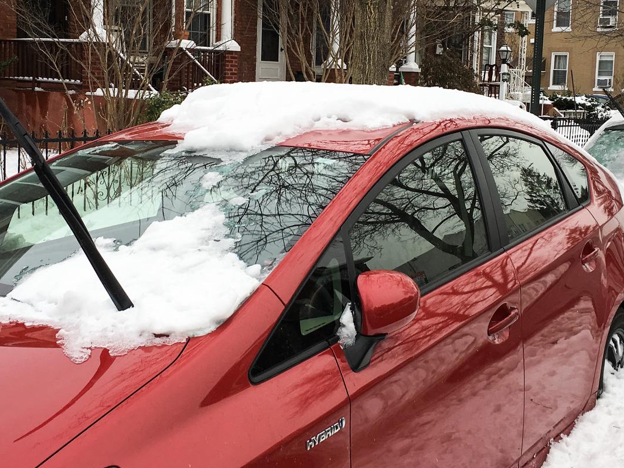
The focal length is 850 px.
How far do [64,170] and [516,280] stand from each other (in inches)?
73.9

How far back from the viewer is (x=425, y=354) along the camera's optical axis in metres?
2.77

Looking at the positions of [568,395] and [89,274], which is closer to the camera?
[89,274]

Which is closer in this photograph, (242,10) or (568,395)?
(568,395)

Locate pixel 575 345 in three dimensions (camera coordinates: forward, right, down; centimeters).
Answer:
(374, 114, 48)

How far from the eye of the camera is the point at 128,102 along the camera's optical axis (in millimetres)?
11248

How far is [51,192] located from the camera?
7.25ft

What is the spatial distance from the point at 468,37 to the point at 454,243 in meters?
21.5

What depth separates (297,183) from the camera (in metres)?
2.90

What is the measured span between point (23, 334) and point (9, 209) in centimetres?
112

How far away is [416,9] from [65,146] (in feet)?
19.6

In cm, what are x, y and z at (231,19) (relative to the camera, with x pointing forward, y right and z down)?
(1948, -188, -499)

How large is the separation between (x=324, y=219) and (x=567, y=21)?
43298 millimetres

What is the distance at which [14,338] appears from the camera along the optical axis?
7.68 ft

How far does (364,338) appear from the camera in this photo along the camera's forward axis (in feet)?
8.50

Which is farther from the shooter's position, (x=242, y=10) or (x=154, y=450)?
(x=242, y=10)

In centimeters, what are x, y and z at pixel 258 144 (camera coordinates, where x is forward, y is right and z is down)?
(316, -20, -33)

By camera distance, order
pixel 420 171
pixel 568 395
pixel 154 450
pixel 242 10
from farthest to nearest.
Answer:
pixel 242 10 → pixel 568 395 → pixel 420 171 → pixel 154 450

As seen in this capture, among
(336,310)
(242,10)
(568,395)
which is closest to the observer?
(336,310)

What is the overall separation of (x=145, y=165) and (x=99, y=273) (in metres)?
1.02

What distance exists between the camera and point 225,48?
1799cm

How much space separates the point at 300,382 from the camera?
2.38m

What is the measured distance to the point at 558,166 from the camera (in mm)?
4081
